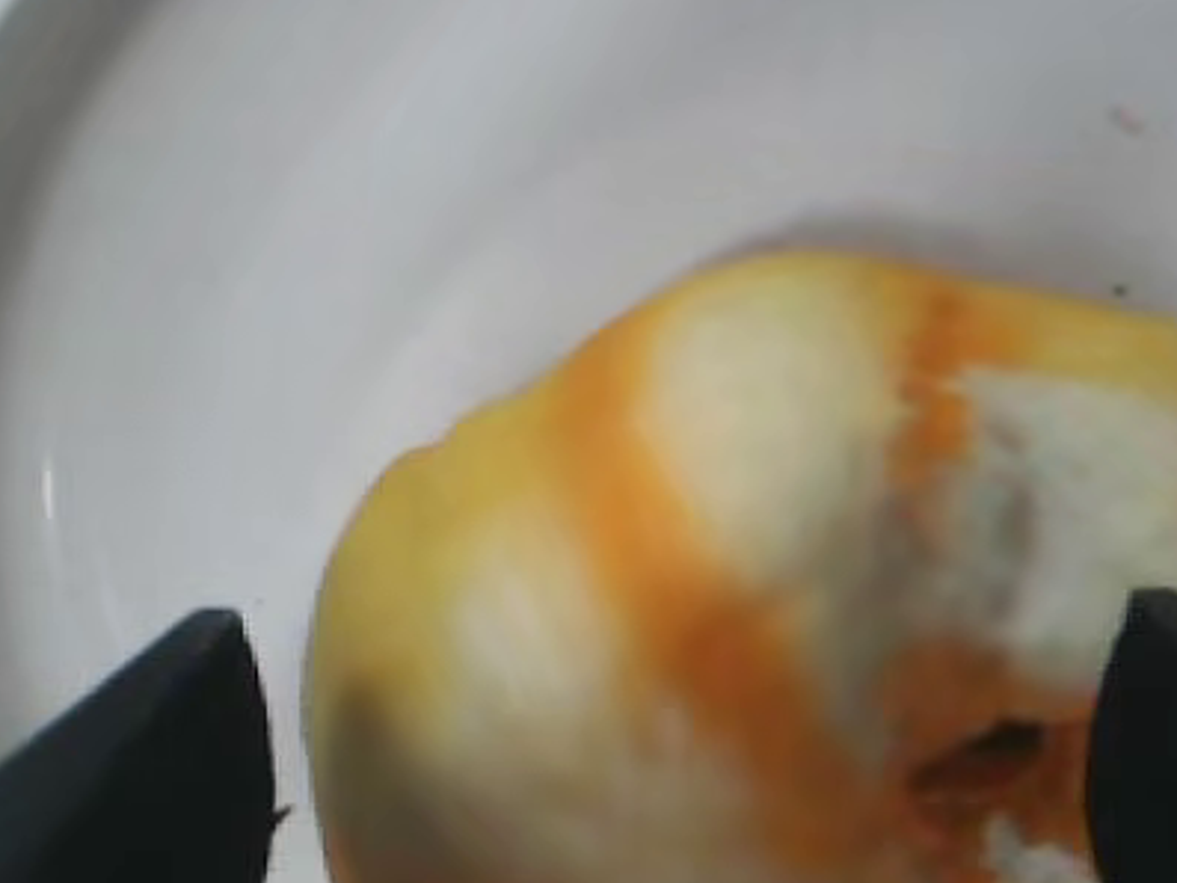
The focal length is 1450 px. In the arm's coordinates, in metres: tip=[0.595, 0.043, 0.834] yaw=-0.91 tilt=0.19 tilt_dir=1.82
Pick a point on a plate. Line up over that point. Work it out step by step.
Plate: at (105, 202)
Going straight down, the gripper lands at: (686, 722)
Error right in the picture: about -0.067 m
Error up in the picture: about 0.034 m
Picture right, in the arm's axes = (cos(yaw), sin(yaw)) = (cos(-0.91), sin(-0.91)) = (0.614, -0.790)
Picture up, in the arm's axes = (-sin(yaw), cos(yaw)) = (0.790, 0.614)
Move = error right * picture right + error up * picture up = -0.067 * (0.614, -0.790) + 0.034 * (0.790, 0.614) = (-0.014, 0.074) m
New position = tip + move = (0.595, 0.043) + (-0.014, 0.074) = (0.581, 0.117) m
Length of the move = sqrt((-0.014)^2 + 0.074^2) = 0.075 m
Lined up before the move (within 0.02 m)? 0.075 >= 0.02, so no
